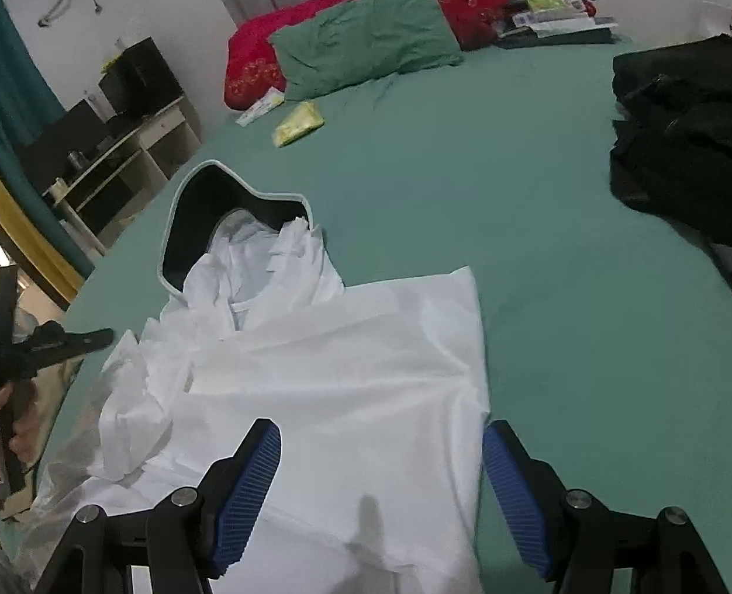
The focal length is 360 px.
1. What's the camera's distance to the spot at pixel 425,366? Tell me briefly.
Depth: 208 mm.
2. Camera distance of the spot at pixel 437,352? Tell me briefly.
It's 211 mm away.
3. What distance separates the spot at pixel 352,113 from the camera? Tell me briefly.
Depth: 663 mm.
4. Estimate the distance from the camera to the spot at pixel 474,558. Tell me briefly.
Roughly 124 mm from the viewpoint.
5. In the actual world, the spot at pixel 492,175 is how far from the spot at pixel 474,558? Tell me briefly.
It's about 326 mm.
6. Give me the depth of the spot at pixel 435,399. Tell me briefly.
That's 190 mm.
7. Tell me: the spot at pixel 492,175 or the spot at pixel 548,506, which is nearer the camera? Tell me briefly.
Pretty sure it's the spot at pixel 548,506.
8. distance from the spot at pixel 352,113 to the spot at pixel 435,399? Tell me briefly.
Roughly 642 mm in a straight line.
